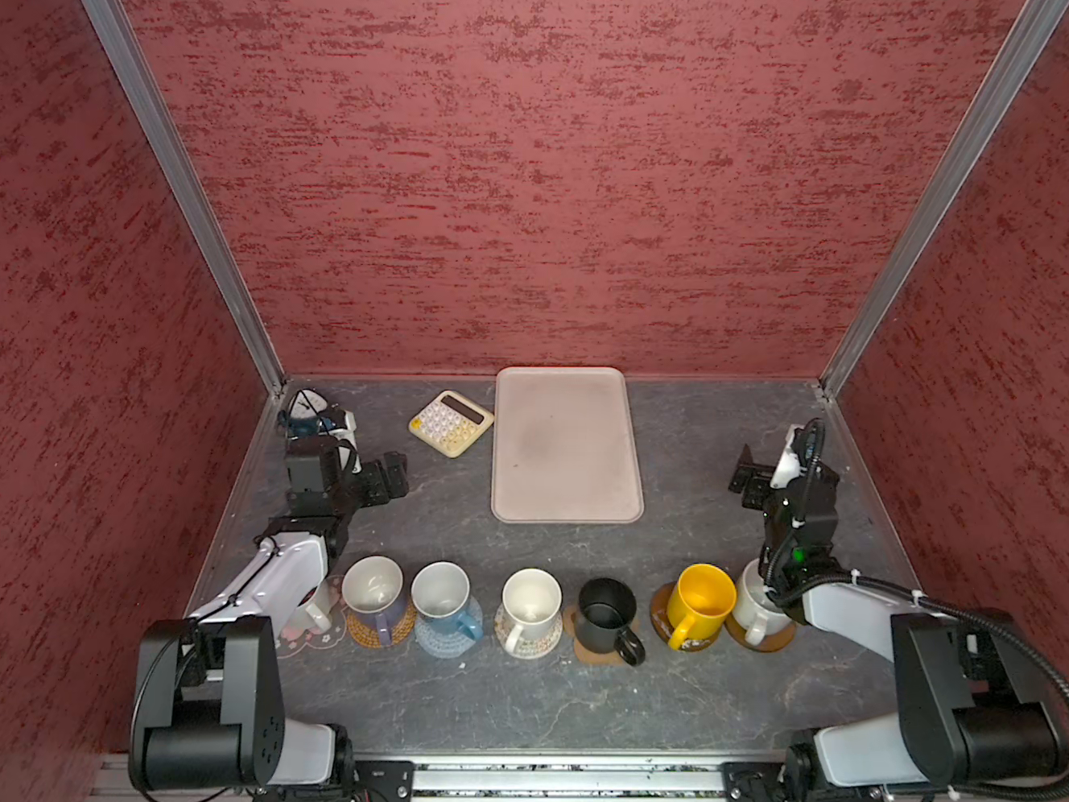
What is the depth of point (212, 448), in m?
1.056
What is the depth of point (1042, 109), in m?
0.764
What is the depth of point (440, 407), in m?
1.165
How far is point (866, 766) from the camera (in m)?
0.581
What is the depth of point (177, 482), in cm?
94.6
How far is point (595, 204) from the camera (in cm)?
95.8
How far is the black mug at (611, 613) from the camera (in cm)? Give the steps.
Physical span ≈ 10.6 cm
Edge pixels: (611, 577), (611, 649)
Span in pixels = 649 - 577 = 72 px
Focal length ≈ 580 px
Distance = focal length · physical span / span in pixels = 580 · 10.6 / 72 = 85.4 cm
